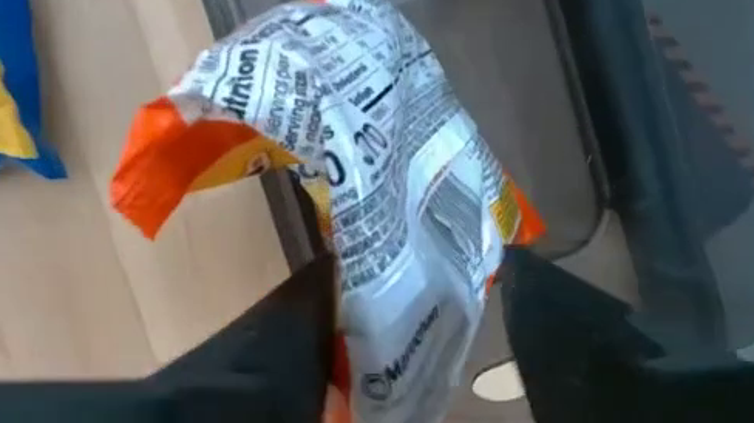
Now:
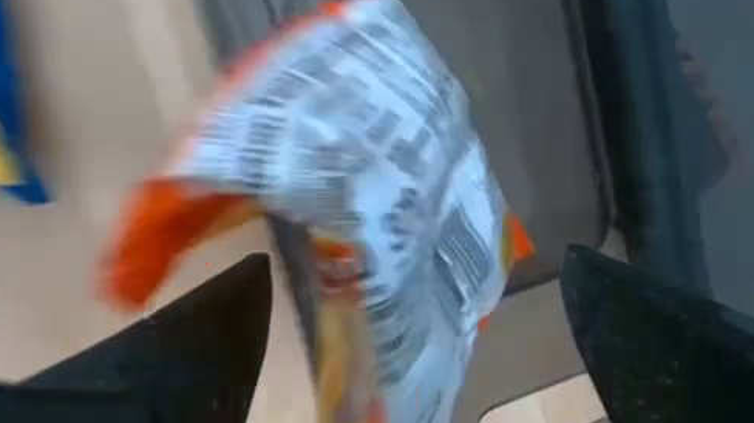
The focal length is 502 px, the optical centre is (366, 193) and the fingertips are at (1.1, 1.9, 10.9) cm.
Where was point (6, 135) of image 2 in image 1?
[23, 114]
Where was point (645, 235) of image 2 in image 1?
[639, 211]
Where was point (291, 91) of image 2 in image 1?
[268, 32]
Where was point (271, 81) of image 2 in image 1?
[254, 30]
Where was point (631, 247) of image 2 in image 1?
[628, 225]
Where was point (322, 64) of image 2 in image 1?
[304, 18]
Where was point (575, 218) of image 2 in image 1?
[573, 199]
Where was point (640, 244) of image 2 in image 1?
[635, 221]
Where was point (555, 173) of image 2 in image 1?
[549, 157]
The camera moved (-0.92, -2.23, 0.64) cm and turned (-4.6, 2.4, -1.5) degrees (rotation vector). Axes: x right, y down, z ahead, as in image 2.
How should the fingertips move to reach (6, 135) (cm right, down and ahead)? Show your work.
Same point in image 1: (23, 114)
Lens distortion: small
Without the rotation = (23, 114) rotated by (4.6, -2.4, 1.5) degrees = (-12, 59)
Shift in y = 59 - 135 = -76 px
Pixels from centre = 59 - 193 = -134 px
Depth = (focal length * move down - pixels from centre * move ahead) / shift = (502 * (-2.23) - (-134) * 0.64) / (-76) = (-1119.46 - (-85.76)) / (-76) = -1033.7 / (-76) = 13.6 cm
Right of the camera = (x - centre x) * depth / focal length = (6 - 366) * 13.6 / 502 = -9.8 cm
Down from the camera = (y - centre y) * depth / focal length = (135 - 193) * 13.6 / 502 = -1.6 cm
From the fingertips = (right, down, depth) - fingertips = (-9.8, -1.6, 13.6) - (1.1, 1.9, 10.9) = (-10.9, -3.5, 2.7) cm
Would the fingertips close on that exact spot? no
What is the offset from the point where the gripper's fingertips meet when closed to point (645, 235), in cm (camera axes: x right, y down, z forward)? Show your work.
Same point in image 1: (639, 211)
Lens distortion: small
Without the rotation = (639, 211) rotated by (4.6, -2.4, 1.5) degrees = (612, 177)
Shift in y = 177 - 235 = -58 px
Pixels from centre = 177 - 193 = -16 px
Depth = (focal length * move down - pixels from centre * move ahead) / shift = (502 * (-2.23) - (-16) * 0.64) / (-58) = (-1119.46 - (-10.24)) / (-58) = -1109.22 / (-58) = 19.1 cm
Right of the camera = (x - centre x) * depth / focal length = (645 - 366) * 19.1 / 502 = 10.6 cm
Down from the camera = (y - centre y) * depth / focal length = (235 - 193) * 19.1 / 502 = 1.6 cm
From the fingertips = (right, down, depth) - fingertips = (10.6, 1.6, 19.1) - (1.1, 1.9, 10.9) = (9.5, -0.3, 8.2) cm
Would the fingertips close on that exact spot? no
